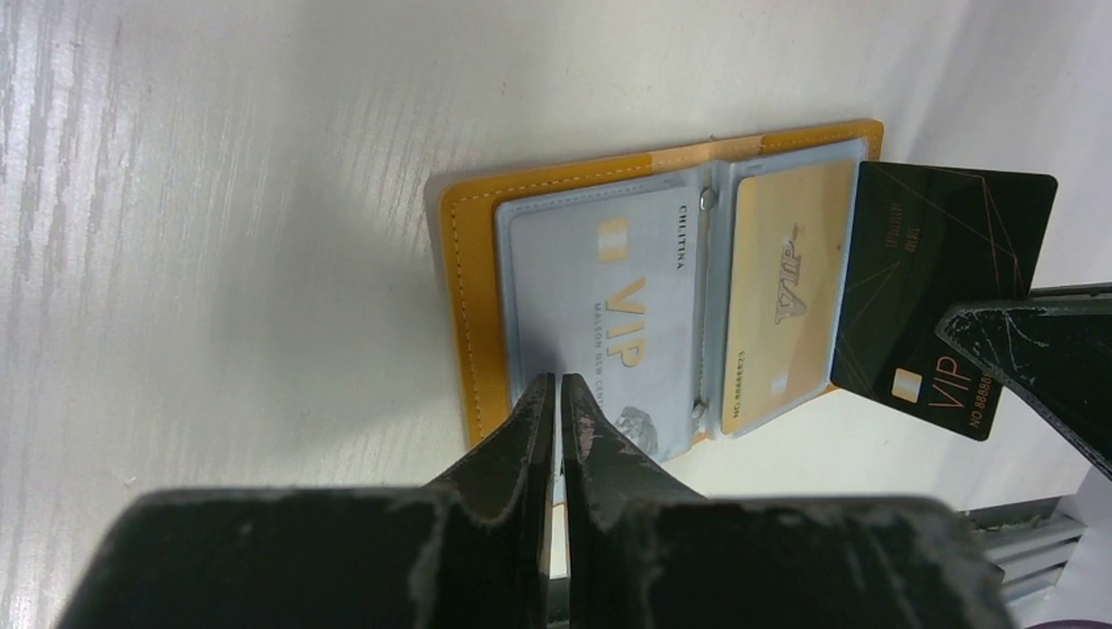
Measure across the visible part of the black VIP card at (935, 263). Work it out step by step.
Physical size: about 8.1 cm
Opposite edges: (896, 409), (960, 170)
Size in pixels = sqrt((960 - 896)^2 + (409 - 170)^2) = 247 px
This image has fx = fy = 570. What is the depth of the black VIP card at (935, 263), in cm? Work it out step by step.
Depth = focal length * physical size / size in pixels = 570 * 8.1 / 247 = 18.7 cm
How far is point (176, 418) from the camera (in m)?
0.116
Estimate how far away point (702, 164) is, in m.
0.157
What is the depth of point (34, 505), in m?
0.109
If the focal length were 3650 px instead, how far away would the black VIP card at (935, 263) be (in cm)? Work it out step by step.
Depth = focal length * physical size / size in pixels = 3650 * 8.1 / 247 = 119.7 cm
